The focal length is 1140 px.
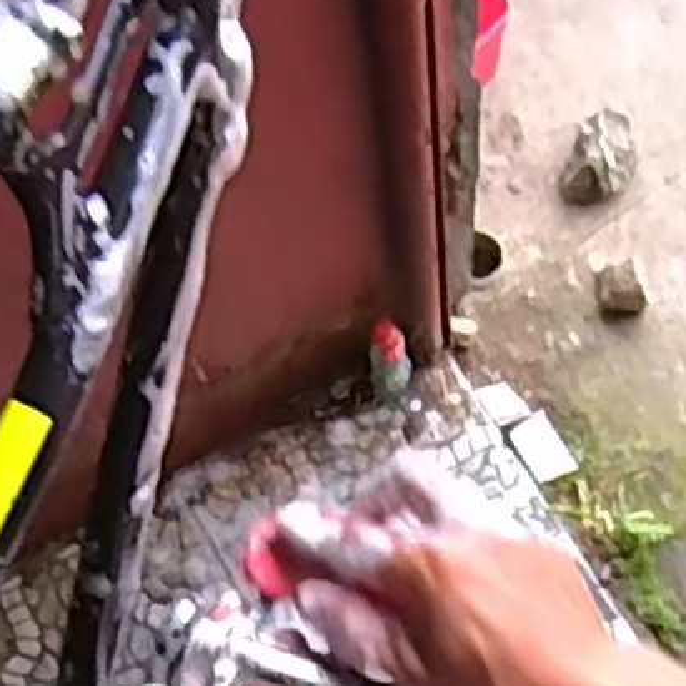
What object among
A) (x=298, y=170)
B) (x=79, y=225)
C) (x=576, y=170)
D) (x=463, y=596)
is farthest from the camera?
(x=576, y=170)

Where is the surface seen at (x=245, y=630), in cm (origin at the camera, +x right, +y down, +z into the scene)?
(-4.5, 13.1, 51.7)

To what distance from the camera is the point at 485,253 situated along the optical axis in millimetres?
1641

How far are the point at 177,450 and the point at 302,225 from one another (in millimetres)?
338

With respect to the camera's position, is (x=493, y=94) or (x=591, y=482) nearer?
(x=591, y=482)

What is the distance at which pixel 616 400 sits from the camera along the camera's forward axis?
152.8 cm

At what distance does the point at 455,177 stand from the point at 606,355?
1.365ft

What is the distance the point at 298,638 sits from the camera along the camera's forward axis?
516 millimetres

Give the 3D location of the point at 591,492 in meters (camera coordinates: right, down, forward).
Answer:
(0.323, 0.191, 1.455)

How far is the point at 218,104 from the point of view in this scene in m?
0.366

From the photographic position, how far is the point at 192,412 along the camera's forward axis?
1.419m

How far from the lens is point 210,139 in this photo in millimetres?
368

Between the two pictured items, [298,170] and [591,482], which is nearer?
[298,170]

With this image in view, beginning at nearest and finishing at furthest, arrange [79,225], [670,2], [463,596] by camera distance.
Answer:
[79,225] < [463,596] < [670,2]

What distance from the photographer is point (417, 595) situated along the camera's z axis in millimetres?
470

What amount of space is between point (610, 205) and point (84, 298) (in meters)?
1.422

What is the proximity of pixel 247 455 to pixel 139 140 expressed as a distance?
1.166 meters

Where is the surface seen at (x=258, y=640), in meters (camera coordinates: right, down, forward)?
(-0.038, 0.133, 0.505)

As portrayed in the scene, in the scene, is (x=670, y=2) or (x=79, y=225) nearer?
(x=79, y=225)

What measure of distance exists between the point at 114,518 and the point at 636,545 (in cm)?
110.8

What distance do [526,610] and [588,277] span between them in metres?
1.197

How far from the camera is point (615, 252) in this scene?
161.2 cm

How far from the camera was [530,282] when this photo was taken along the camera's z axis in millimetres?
1617
